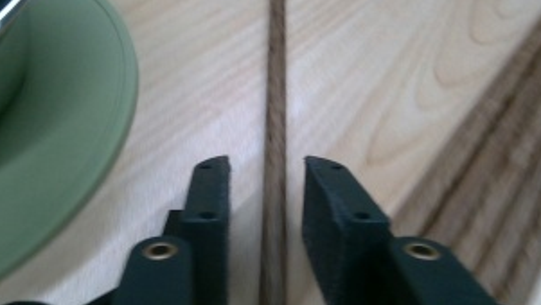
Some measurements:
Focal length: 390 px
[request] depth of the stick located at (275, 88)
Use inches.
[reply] ~6.1 in.
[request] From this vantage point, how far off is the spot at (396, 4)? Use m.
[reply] ~0.190 m.
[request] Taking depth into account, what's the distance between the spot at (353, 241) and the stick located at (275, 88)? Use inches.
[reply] ~3.6 in.
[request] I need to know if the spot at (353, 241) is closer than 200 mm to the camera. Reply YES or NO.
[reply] YES.
